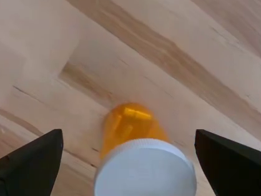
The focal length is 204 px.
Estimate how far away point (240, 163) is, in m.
0.074
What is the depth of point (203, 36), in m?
0.133
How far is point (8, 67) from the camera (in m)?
0.135
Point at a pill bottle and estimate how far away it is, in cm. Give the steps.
Location: (142, 161)
Endpoints: (100, 158), (186, 158)
Span in pixels = 186 − 100 = 86 px
Real span ≈ 3.6 cm
Distance from the camera = focal length × real span ÷ span in pixels = 204 × 3.6 ÷ 86 = 8.5 cm
